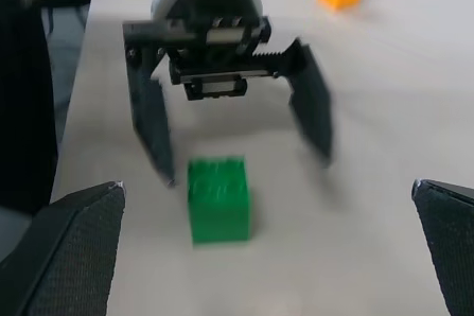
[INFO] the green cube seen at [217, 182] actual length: 0.04 meters
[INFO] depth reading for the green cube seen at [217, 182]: 0.20 meters
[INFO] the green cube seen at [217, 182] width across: 0.03 meters
